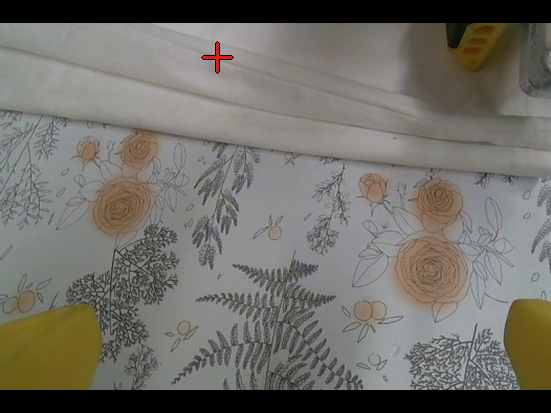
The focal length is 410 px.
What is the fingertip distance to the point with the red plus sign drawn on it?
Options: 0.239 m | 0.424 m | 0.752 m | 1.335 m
0.239 m
